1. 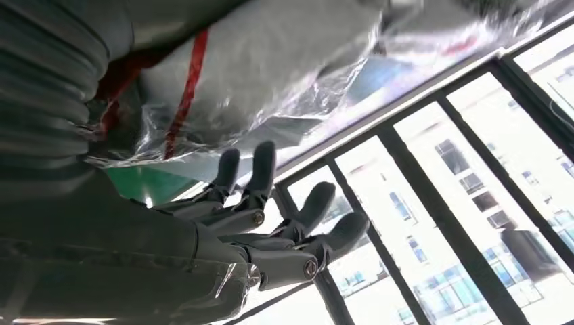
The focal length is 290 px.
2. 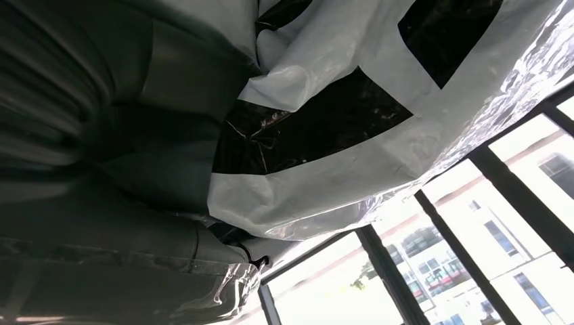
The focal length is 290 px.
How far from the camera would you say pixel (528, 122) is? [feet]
7.2 feet
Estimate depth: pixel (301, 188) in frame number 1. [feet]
8.8 feet
